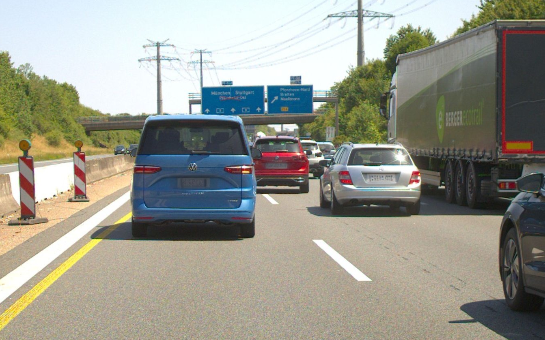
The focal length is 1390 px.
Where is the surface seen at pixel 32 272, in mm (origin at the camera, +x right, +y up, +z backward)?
(-2626, -1121, -15184)

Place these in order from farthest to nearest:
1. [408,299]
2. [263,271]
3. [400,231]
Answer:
[400,231], [263,271], [408,299]

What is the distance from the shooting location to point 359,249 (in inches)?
741

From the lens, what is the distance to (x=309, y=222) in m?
25.0

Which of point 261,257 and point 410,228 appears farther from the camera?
point 410,228

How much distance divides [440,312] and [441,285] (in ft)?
7.64

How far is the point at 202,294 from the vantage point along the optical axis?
13326mm

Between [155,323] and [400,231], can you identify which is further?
[400,231]

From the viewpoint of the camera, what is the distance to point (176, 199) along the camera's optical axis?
20319 mm

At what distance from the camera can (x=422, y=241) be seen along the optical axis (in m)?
20.4

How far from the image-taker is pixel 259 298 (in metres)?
13.1

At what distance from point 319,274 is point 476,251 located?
407 cm

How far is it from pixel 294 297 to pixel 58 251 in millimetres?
5979

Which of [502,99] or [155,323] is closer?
[155,323]

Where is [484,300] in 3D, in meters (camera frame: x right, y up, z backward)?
(1.98, -1.21, -13.06)

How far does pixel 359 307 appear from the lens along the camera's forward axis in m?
12.4

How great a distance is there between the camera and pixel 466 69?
32443 millimetres

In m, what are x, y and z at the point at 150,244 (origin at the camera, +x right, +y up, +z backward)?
(-1.69, -1.04, -19.27)

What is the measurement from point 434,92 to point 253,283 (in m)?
23.1

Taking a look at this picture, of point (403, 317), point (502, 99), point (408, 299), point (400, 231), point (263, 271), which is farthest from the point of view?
point (502, 99)

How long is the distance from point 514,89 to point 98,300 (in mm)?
15934

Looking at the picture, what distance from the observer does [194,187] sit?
20303 mm

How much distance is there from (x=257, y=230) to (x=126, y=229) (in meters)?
2.70
